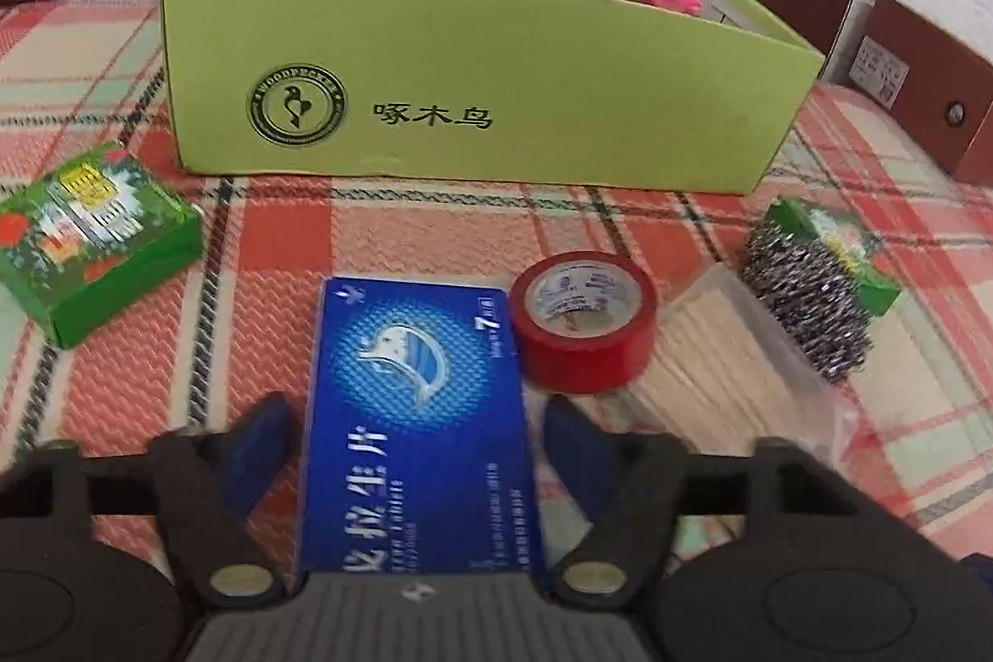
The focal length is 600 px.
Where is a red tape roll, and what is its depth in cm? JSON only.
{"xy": [584, 320], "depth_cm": 16.9}
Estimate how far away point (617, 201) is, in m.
0.25
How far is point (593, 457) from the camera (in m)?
0.11
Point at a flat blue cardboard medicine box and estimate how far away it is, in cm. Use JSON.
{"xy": [423, 408], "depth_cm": 14.5}
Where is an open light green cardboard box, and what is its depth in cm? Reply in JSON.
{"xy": [475, 102], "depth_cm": 21.4}
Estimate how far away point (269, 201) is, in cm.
21.6
